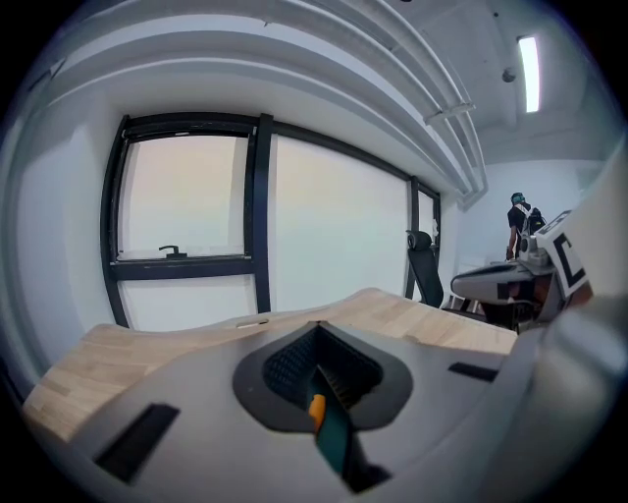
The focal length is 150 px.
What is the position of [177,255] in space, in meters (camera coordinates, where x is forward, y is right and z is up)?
(0.596, -0.699, -0.024)

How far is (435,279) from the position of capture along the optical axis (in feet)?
3.238

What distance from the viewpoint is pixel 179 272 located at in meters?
0.583

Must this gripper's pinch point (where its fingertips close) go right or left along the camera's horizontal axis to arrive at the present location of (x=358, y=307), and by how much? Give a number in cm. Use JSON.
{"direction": "right", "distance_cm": 18.4}

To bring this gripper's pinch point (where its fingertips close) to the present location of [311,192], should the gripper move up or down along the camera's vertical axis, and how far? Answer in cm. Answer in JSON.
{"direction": "up", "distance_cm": 44.9}

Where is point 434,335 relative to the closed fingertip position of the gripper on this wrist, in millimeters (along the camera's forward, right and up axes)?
(246, 372, -214)

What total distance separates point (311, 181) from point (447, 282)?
8.252 feet

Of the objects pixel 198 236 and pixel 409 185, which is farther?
pixel 409 185

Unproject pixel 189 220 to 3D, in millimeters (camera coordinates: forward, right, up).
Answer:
(626, -643, 159)

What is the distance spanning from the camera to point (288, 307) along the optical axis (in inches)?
37.33

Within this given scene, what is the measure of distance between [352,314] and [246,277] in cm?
58.8

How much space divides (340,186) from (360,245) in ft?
1.655

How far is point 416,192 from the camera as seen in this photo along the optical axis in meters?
1.489

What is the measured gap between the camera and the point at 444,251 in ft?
6.288

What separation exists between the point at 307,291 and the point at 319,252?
0.279 metres

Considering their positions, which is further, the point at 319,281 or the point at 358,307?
the point at 319,281

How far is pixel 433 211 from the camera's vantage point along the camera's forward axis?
77.98 inches

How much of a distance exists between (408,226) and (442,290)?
33.18 inches

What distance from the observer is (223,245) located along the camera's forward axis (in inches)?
28.61

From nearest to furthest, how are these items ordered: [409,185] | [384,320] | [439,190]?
1. [384,320]
2. [409,185]
3. [439,190]

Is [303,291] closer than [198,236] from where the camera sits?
No

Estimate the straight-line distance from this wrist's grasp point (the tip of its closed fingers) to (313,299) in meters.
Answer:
0.970

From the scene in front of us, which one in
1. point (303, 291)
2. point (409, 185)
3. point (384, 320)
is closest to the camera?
point (384, 320)

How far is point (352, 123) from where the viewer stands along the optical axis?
0.745 m

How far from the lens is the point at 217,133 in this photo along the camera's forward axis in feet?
1.927

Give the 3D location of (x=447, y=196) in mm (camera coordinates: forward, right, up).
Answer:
(1804, 2121, 864)

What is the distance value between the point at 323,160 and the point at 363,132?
0.346m
